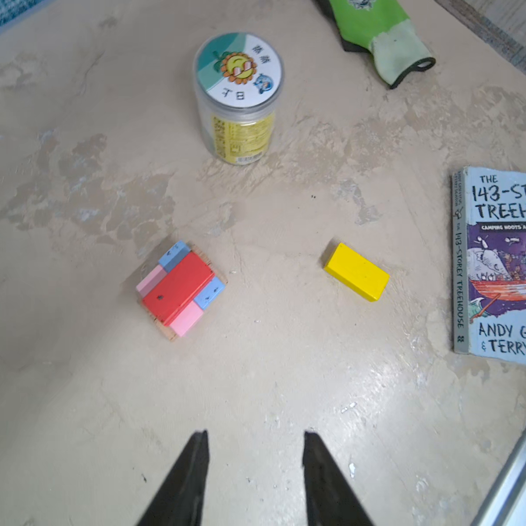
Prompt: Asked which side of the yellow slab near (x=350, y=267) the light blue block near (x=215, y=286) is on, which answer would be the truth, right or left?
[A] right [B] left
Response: [B] left

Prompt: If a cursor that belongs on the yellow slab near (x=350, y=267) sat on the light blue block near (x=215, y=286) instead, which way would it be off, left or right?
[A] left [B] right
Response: [A] left

